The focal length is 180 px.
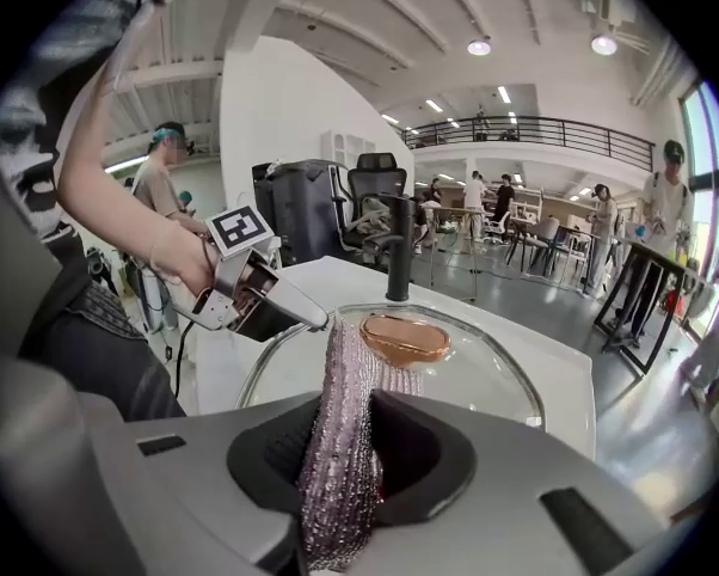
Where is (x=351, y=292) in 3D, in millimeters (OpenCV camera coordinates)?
(-16, 9, 378)

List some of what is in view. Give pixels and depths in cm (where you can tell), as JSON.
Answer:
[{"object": "handle", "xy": [405, 338], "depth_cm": 13.2}, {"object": "cloth", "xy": [344, 441]}, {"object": "lid", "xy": [474, 369], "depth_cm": 17.9}]

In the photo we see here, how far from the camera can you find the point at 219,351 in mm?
201

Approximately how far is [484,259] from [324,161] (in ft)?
8.21

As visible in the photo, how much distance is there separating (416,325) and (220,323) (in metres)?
0.20

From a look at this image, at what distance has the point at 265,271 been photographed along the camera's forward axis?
0.632ft

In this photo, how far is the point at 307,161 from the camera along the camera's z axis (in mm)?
1208

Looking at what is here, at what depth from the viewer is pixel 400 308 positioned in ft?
0.99

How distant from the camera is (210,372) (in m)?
0.17

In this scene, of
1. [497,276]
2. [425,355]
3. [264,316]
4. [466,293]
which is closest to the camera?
[425,355]

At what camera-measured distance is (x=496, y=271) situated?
1.94 meters

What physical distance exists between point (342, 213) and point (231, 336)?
1.36 metres

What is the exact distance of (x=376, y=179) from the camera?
146.7 centimetres

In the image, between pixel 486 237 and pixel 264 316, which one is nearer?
pixel 264 316

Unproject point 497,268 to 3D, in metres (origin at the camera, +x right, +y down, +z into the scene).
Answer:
(1.843, -0.277, 2.066)

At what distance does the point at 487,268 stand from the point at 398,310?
240.4 cm

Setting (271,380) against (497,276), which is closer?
(271,380)

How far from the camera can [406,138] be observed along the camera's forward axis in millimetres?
4522
